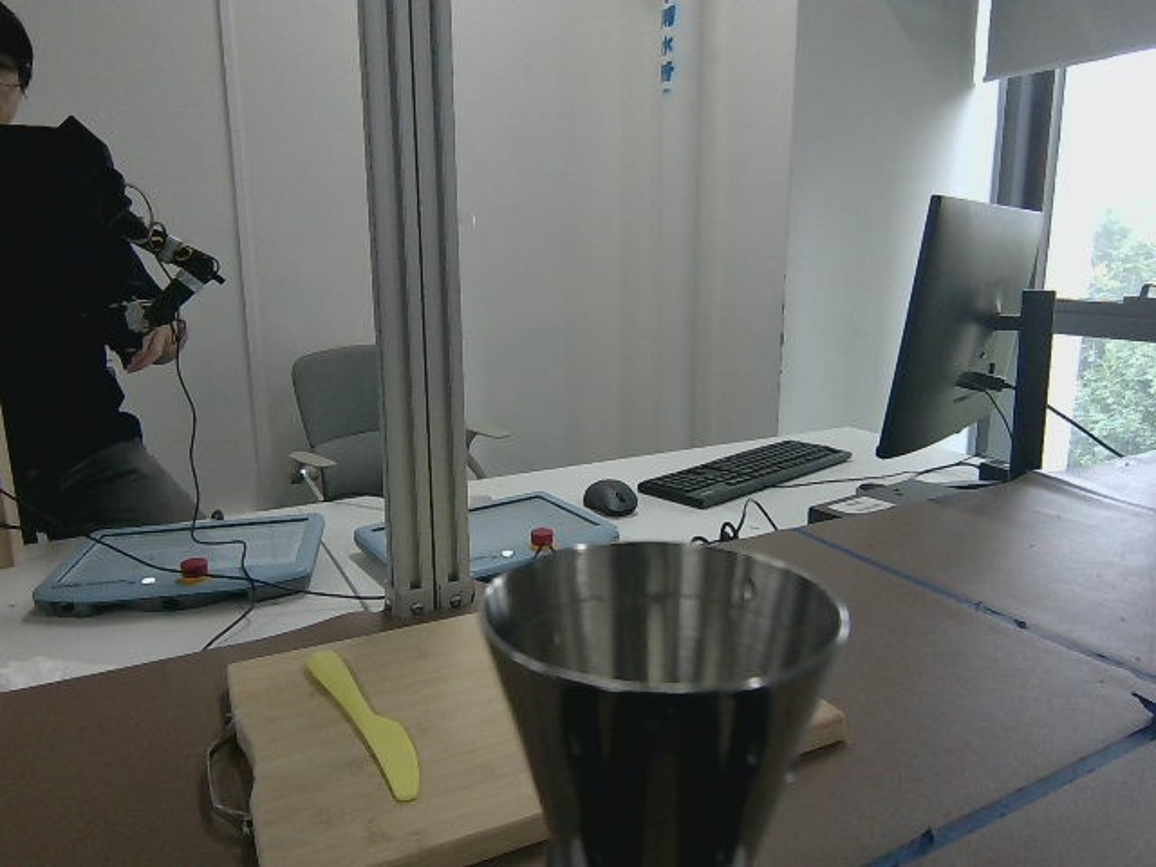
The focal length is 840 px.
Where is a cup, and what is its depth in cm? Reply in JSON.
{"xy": [660, 667], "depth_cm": 16.9}
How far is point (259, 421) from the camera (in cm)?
244.7
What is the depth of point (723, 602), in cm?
16.3
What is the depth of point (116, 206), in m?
1.077
